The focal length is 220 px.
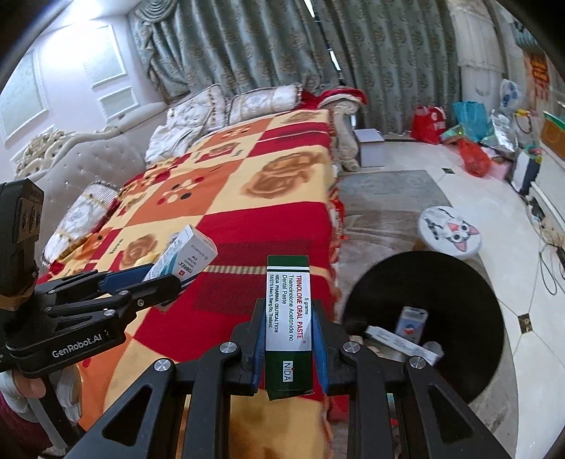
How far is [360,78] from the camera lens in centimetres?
141.0

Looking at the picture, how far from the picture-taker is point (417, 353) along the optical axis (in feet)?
0.81

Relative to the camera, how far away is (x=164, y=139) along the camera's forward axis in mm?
1523

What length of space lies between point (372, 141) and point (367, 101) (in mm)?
809

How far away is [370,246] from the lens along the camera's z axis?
87.3cm

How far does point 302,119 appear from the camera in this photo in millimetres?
758

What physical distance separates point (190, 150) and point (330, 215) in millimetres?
895

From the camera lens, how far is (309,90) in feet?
4.72

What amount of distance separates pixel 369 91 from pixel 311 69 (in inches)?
23.01

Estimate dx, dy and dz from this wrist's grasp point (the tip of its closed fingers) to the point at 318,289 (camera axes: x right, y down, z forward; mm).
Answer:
(36, 5, 104)

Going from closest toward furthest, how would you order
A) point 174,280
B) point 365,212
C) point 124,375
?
point 174,280
point 124,375
point 365,212

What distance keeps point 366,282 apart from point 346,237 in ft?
2.38

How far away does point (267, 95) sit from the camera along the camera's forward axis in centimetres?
138.0

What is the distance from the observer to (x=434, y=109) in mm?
1255

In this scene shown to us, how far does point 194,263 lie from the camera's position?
160mm

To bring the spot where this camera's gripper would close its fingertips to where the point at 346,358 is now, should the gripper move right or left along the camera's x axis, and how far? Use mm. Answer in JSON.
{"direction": "right", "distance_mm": 22}

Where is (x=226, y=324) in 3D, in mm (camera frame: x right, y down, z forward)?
(-63, 81, 226)

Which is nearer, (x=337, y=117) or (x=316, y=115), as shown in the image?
(x=316, y=115)

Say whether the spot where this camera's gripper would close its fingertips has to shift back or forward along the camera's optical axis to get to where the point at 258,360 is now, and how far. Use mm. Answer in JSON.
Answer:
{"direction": "back", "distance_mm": 52}

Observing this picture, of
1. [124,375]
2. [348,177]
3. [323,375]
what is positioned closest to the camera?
[323,375]

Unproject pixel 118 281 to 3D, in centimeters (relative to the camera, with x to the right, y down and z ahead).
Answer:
(-14.1, 2.5, 14.5)

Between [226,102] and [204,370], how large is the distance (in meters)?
2.15

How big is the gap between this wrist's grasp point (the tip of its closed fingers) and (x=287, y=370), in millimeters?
41

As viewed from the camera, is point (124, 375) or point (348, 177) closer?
point (124, 375)

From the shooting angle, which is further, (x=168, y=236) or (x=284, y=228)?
(x=168, y=236)

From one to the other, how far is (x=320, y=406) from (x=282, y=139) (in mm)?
665

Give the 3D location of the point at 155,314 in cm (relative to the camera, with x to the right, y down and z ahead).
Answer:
(-17.9, 8.7, 25.7)
